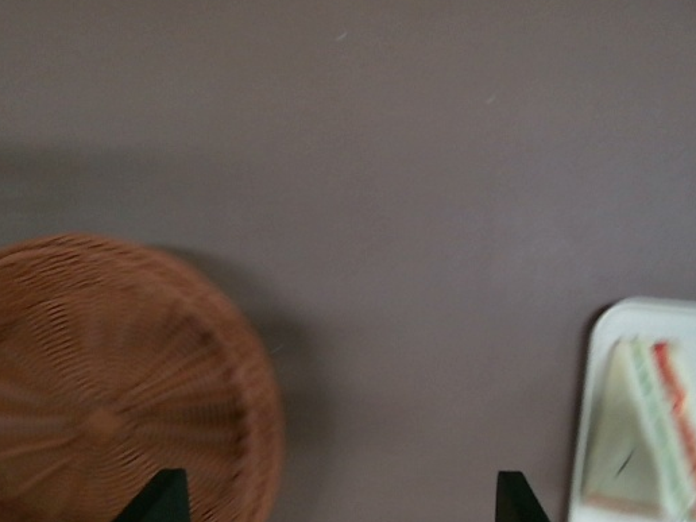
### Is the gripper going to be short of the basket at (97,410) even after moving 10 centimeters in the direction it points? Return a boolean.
True

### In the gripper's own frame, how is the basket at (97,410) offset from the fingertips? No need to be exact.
Left: 22 centimeters, then down: 7 centimeters, then forward: 25 centimeters.

